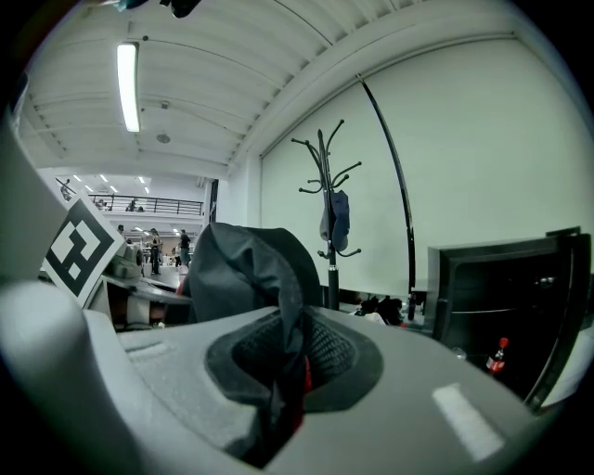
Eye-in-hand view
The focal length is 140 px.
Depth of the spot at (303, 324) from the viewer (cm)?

Around 9.5 cm.

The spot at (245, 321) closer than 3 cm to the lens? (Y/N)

N.

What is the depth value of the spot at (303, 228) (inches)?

Roughly 52.6 in from the viewpoint.

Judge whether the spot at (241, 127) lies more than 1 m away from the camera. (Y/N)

Y.

